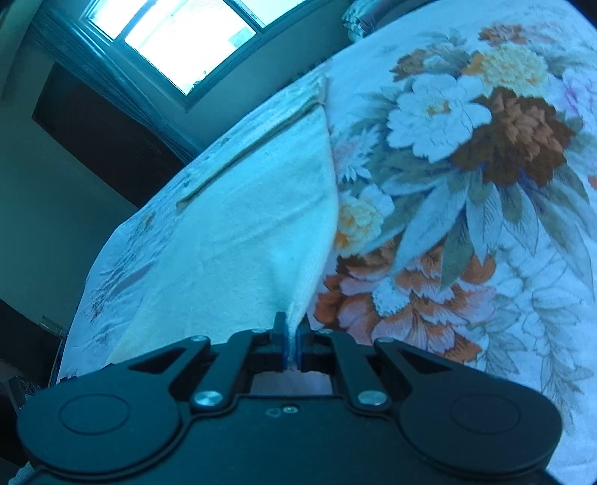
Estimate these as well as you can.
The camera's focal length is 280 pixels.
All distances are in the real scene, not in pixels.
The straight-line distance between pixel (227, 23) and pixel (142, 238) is 194.2 centimeters.
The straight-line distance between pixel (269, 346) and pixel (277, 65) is 225.0 centimeters.
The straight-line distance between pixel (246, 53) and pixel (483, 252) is 223.9 centimeters.
